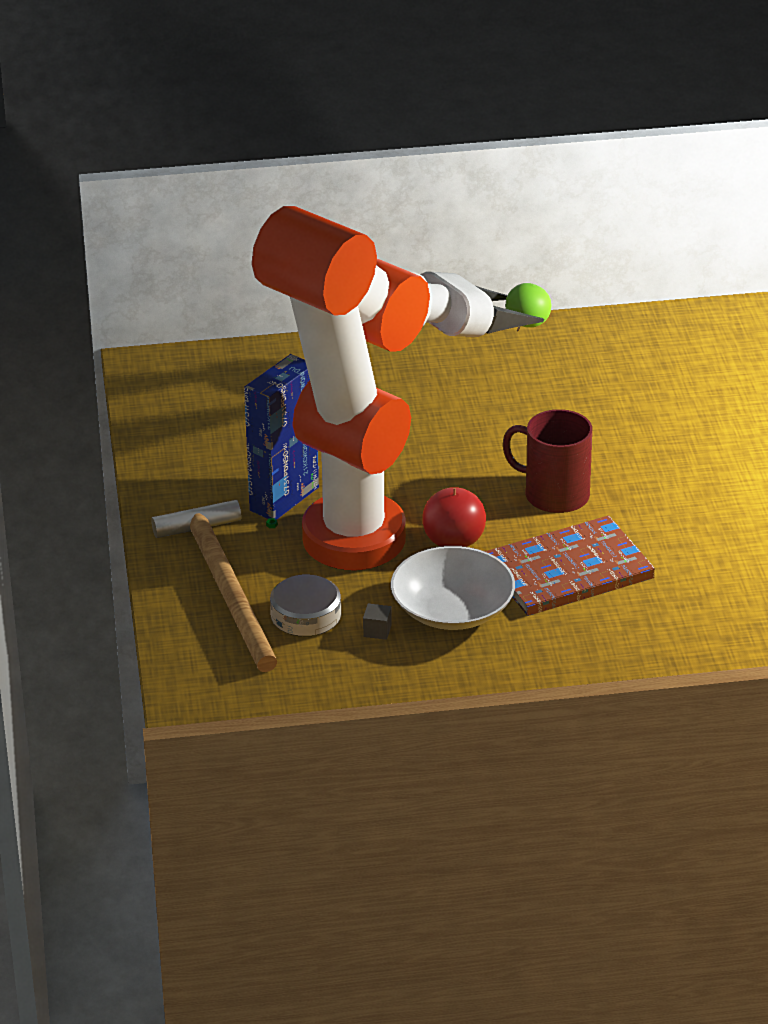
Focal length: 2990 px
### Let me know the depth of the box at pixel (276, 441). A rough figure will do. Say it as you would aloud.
three hundred seventy-two centimetres

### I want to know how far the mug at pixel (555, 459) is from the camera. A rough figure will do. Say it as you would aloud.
three hundred seventy-four centimetres

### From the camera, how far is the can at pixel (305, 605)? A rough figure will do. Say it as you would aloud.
three hundred fifty-nine centimetres

